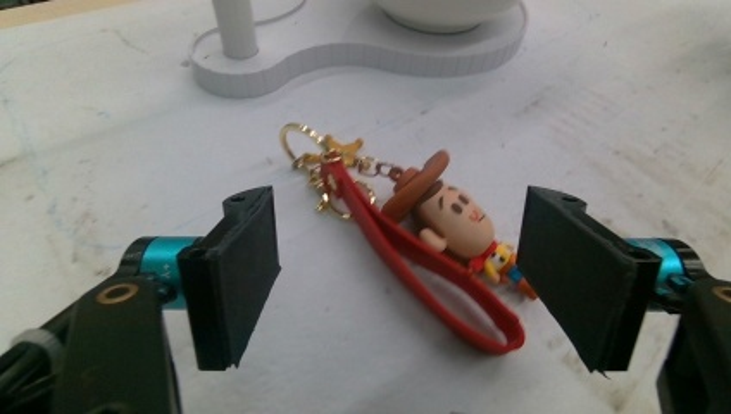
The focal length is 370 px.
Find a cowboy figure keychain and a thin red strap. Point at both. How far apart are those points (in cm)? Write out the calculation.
Cowboy figure keychain: pixel (452, 245), depth ≈ 15.0 cm
Thin red strap: pixel (393, 242), depth ≈ 15.2 cm
Offset across the image ≈ 2.4 cm
Depth offset = 15.2 - 15.0 = 0.2 cm
Distance = √(offset across the image² + depth offset²) = √(2.4² + 0.2²) = 2.4 cm
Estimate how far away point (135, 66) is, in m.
0.225
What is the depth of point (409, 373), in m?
0.130
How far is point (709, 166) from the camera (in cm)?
21.3
